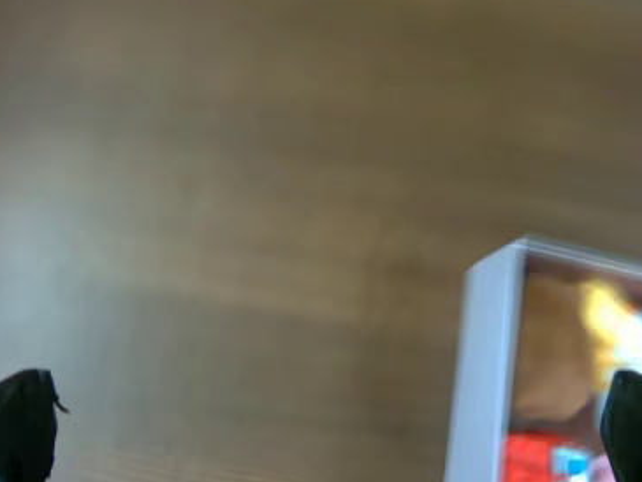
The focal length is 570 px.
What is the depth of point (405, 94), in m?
0.551
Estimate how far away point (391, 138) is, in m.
0.532
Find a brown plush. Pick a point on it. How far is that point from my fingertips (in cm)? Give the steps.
Where the fingertips would meet: pixel (328, 398), depth ≈ 9.5 cm
Brown plush: pixel (553, 386), depth ≈ 39.6 cm
Forward = object depth - fingertip depth = 39.6 - 9.5 = 30.1 cm
Right of the fingertips ≈ 15.4 cm
Down from the fingertips ≈ 9.8 cm
Total distance = √(forward² + right² + down²) = √(30.1² + 15.4² + 9.8²) = 35.2 cm
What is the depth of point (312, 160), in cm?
51.2
